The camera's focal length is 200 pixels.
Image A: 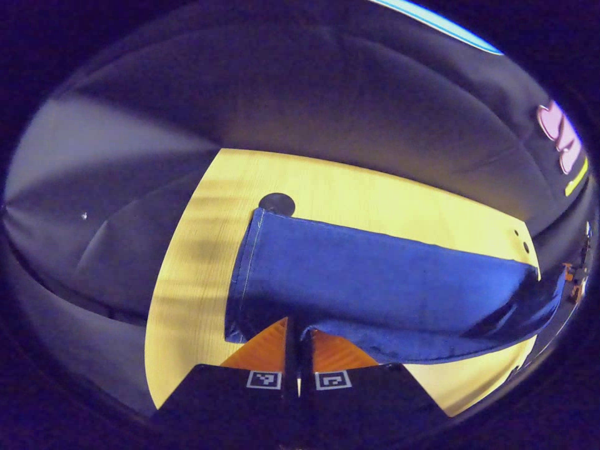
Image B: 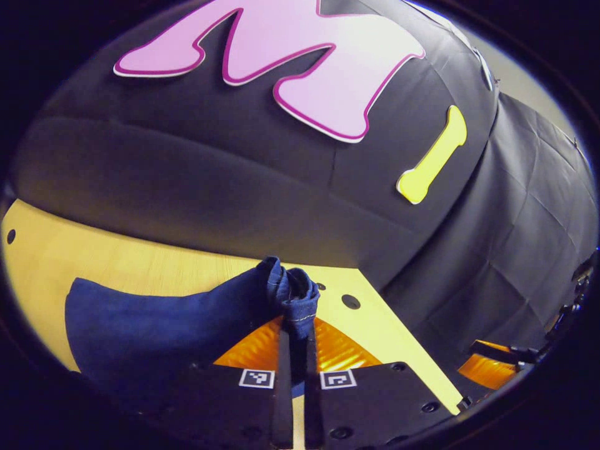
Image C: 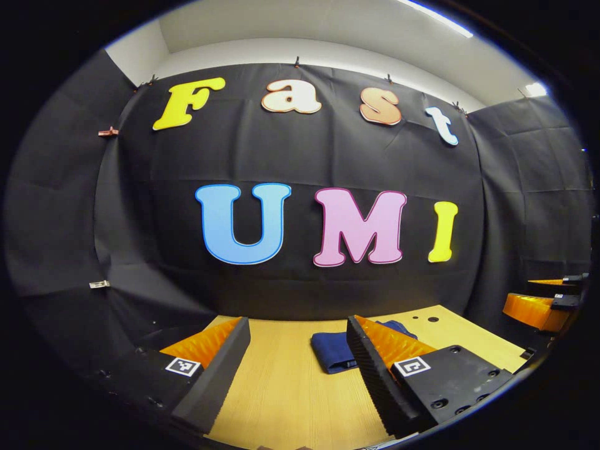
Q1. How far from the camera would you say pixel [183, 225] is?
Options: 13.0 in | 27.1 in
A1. 27.1 in

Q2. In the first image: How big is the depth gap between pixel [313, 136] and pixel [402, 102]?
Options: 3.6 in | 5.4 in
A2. 3.6 in

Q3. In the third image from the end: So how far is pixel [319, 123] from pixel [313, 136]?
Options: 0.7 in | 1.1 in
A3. 1.1 in

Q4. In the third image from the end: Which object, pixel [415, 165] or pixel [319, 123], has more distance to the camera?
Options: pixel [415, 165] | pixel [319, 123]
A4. pixel [415, 165]

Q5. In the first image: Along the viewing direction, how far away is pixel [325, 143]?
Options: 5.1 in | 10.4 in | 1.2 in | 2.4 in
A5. 10.4 in

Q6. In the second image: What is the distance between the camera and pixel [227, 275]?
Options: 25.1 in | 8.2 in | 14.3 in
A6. 14.3 in

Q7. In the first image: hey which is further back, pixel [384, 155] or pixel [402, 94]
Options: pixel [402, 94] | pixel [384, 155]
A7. pixel [384, 155]

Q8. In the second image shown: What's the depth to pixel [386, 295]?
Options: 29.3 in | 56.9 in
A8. 29.3 in

